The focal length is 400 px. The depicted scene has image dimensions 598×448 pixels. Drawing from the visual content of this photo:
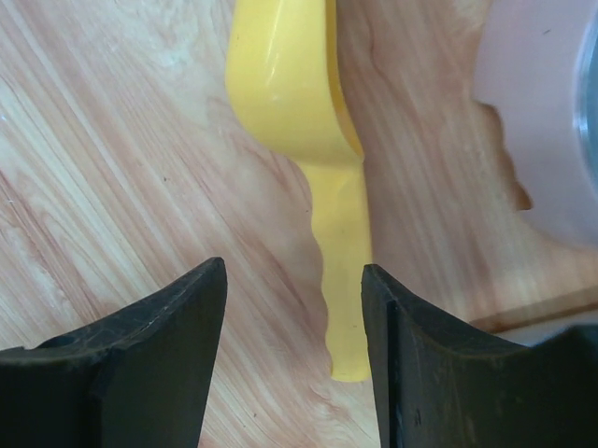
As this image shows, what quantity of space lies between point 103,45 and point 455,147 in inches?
6.48

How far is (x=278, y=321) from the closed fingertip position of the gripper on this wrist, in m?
0.072

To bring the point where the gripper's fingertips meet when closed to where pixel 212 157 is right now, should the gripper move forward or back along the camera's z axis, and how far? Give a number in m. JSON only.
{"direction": "forward", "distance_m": 0.039}

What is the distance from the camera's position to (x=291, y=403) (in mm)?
226

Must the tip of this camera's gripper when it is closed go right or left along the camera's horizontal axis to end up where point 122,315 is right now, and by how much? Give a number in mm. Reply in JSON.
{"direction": "left", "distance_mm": 40}

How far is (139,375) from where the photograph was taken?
77 millimetres

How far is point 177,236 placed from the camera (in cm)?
20.0

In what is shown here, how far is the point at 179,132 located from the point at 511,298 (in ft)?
0.610

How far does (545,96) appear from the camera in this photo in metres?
0.141

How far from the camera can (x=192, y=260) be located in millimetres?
203

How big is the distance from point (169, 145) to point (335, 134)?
88 mm

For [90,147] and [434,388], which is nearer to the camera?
[434,388]

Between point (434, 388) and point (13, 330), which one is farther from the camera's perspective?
point (13, 330)

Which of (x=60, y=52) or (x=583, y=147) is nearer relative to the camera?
(x=583, y=147)

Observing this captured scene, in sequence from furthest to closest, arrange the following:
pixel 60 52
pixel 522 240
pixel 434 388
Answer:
pixel 522 240, pixel 60 52, pixel 434 388

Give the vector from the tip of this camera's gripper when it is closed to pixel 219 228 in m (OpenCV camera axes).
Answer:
(-0.037, -0.015, 0.049)

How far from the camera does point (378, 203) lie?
19.3 cm

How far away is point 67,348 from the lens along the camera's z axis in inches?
2.97

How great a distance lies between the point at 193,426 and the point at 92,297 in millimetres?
126

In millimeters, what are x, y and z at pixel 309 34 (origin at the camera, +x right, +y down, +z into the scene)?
(3, -60, 127)

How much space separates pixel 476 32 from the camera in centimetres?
17.1

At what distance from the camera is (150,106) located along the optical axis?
0.182 meters

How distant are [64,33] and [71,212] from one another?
81 millimetres

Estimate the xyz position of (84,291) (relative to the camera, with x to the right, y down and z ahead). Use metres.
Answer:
(-0.111, 0.035, 0.208)

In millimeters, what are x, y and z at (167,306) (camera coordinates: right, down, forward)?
(-33, 21, 100)

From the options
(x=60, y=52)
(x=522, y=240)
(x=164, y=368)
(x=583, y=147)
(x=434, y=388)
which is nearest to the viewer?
(x=434, y=388)

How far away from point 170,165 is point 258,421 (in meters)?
0.151
